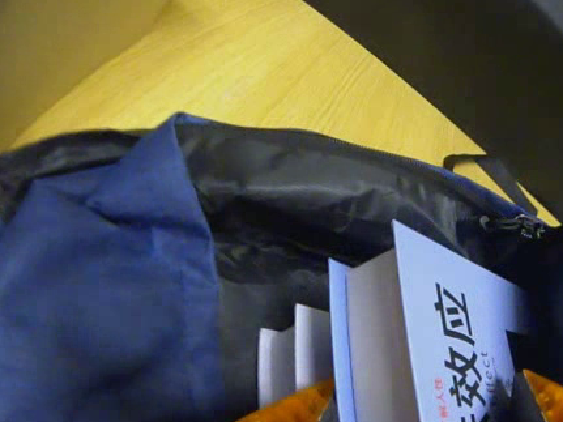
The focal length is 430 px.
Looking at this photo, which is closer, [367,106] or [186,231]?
[186,231]

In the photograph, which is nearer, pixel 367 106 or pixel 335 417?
pixel 335 417

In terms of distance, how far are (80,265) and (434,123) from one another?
0.410 metres

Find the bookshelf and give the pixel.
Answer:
(28,3)

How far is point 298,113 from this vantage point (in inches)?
12.74

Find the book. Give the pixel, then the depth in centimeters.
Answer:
(446, 420), 9.2 centimeters

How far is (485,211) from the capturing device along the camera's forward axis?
175 mm

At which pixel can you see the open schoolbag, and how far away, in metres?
(107, 318), 0.142 metres

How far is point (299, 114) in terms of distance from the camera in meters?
0.324

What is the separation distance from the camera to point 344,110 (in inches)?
14.16

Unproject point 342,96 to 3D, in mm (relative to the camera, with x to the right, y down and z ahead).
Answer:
(52, -122, 372)

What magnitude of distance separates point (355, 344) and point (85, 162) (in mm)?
134

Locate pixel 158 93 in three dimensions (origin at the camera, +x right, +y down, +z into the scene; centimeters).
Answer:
(-8.7, -8.5, 25.8)

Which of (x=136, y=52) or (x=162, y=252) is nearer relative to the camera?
(x=162, y=252)

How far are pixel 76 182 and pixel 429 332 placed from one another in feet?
0.481

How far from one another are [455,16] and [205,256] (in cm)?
36.8

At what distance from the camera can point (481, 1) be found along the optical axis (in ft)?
1.076

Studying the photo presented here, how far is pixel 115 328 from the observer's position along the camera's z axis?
140 millimetres

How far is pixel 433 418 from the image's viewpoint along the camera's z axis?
0.090m

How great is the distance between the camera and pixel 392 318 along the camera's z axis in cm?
11.0
